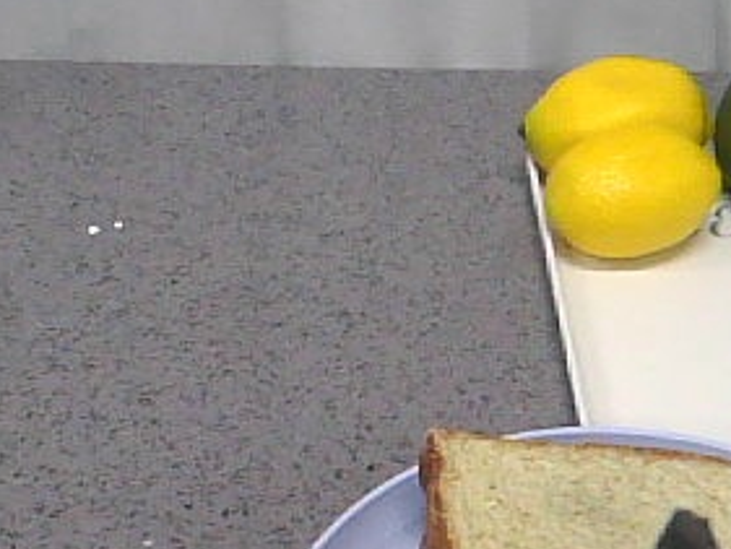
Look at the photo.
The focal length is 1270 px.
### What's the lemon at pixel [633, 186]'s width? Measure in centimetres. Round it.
8

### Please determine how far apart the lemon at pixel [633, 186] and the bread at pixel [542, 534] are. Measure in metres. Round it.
0.24

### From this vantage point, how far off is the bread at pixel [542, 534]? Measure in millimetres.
363

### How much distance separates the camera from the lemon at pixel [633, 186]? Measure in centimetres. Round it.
55

